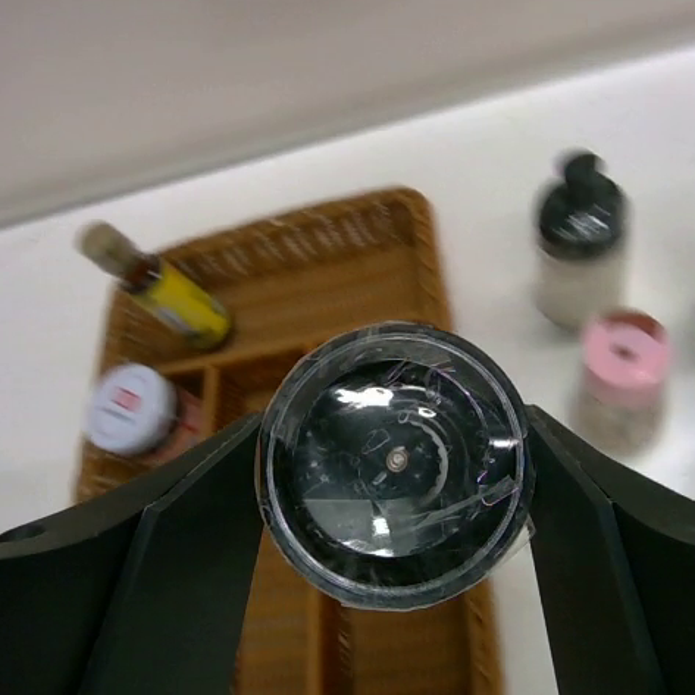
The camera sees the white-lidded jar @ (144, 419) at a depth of 38.2 cm.
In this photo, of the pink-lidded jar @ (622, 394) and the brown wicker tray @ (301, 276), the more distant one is the brown wicker tray.
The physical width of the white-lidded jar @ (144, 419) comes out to 7.5 cm.
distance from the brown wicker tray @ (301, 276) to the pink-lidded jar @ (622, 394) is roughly 31.3 cm
